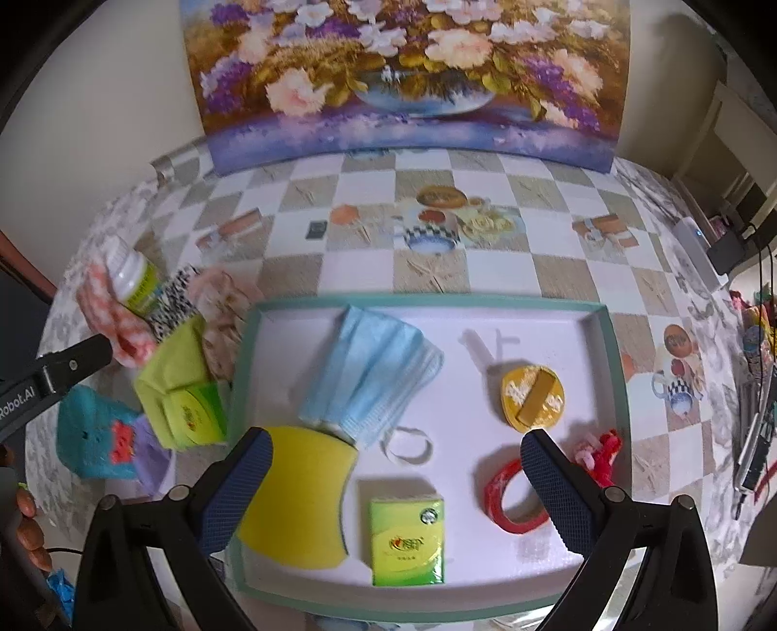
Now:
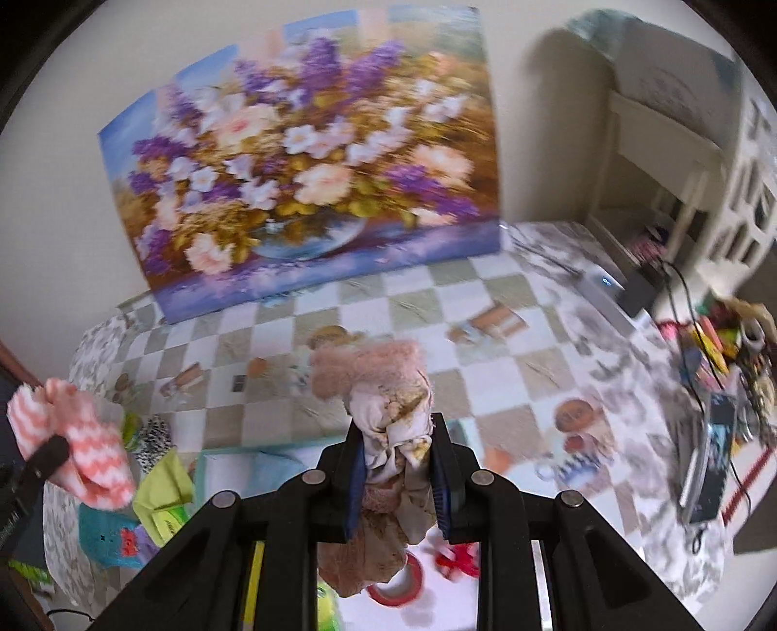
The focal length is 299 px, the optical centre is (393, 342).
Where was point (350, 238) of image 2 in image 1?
[473, 107]
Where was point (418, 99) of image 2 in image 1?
[567, 12]
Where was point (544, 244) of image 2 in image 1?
[642, 183]
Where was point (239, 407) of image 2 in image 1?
[314, 256]
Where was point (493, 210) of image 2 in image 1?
[613, 132]
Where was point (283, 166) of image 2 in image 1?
[418, 19]
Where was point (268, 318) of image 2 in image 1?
[359, 169]
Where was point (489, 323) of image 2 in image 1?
[608, 229]
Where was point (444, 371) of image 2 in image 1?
[573, 258]
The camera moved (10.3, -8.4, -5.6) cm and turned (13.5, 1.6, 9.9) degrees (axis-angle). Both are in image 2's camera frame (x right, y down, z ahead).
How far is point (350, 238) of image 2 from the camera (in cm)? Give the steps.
In image 1: (473, 107)
Lens distortion: too large to triangulate
Estimated depth: about 38.8 cm
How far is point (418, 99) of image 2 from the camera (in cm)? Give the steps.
In image 1: (567, 12)
Lens distortion: too large to triangulate
Estimated depth: about 27.8 cm
